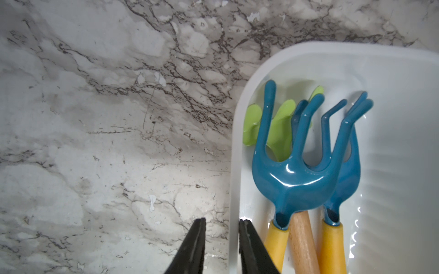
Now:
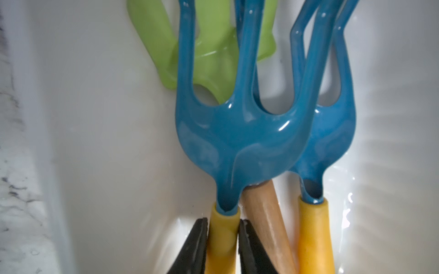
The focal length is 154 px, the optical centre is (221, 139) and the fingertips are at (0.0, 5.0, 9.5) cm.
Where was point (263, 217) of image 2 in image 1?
[302, 232]
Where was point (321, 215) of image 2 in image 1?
[337, 234]
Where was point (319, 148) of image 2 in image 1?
[337, 189]
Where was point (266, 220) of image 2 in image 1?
[303, 234]
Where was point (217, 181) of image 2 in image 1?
[276, 207]
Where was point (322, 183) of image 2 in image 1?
[339, 212]
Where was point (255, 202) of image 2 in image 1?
[297, 222]
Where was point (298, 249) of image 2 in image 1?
[320, 255]
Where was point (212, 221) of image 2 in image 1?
[271, 232]
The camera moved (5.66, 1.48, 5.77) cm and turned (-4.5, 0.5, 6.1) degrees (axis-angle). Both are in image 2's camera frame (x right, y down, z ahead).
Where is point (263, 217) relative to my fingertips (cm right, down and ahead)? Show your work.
Same point in image 1: (302, 232)
Lens distortion: small
Corrected for the turn = (302, 232) rotated by (4.5, -0.5, -6.1) degrees = (305, 207)
Disparity in x = 305 − 263 = 42 px
Pixels from centre = 305 − 221 = 84 px
Depth = (focal length × move right − pixels from centre × move ahead) / disparity = (154 × 5.66 − 84 × 5.77) / 42 = (871.64 − 484.68) / 42 = 386.96 / 42 = 9.2 cm
Right of the camera ≈ 2.6 cm
Down from the camera ≈ 4.4 cm
Offset = (right, down, depth) − fingertips = (2.6, 4.4, 9.2) − (0.0, 5.0, 9.5) = (2.6, -0.6, -0.3) cm
Is that point where the fingertips would close? maybe
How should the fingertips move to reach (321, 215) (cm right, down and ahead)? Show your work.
Same point in image 1: (337, 234)
Lens distortion: small
Corrected for the turn = (337, 234) rotated by (4.5, -0.5, -6.1) degrees = (339, 206)
Disparity in x = 339 − 321 = 18 px
Pixels from centre = 339 − 221 = 118 px
Depth = (focal length × move right − pixels from centre × move ahead) / disparity = (154 × 5.66 − 118 × 5.77) / 18 = (871.64 − 680.86) / 18 = 190.78 / 18 = 10.6 cm
Right of the camera ≈ 6.9 cm
Down from the camera ≈ 4.9 cm
Offset = (right, down, depth) − fingertips = (6.9, 4.9, 10.6) − (0.0, 5.0, 9.5) = (6.9, -0.1, 1.1) cm
Is that point where the fingertips would close? no
